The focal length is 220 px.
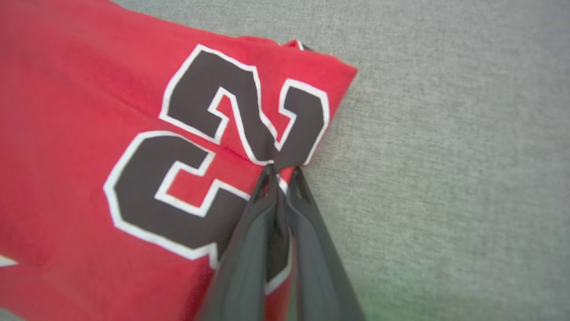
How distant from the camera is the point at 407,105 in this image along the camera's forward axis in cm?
10.2

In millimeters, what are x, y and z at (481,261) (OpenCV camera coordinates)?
(79, 42, 83)

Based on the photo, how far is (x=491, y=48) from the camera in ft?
0.355

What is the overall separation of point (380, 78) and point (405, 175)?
0.160ft

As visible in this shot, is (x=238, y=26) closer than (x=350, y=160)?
No

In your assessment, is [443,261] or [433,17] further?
[433,17]

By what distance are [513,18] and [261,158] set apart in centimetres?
16.1

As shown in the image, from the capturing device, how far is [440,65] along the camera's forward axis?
10.6cm

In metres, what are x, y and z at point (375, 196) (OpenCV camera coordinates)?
(0.039, 0.017, 0.093)

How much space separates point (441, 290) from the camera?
0.270ft

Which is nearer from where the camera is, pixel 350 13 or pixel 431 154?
pixel 431 154

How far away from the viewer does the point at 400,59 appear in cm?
10.9

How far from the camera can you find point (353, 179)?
0.095 meters

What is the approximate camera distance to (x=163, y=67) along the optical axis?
0.320ft

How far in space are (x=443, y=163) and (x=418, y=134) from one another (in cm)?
1.6

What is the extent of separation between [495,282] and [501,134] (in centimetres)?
6.3

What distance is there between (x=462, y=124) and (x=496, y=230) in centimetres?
4.7

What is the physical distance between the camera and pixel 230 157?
3.64 inches

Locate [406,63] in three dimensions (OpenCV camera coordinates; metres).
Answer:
(0.061, -0.047, 0.108)

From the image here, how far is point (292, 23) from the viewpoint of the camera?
12.0 centimetres

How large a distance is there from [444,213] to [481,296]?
1.34 inches
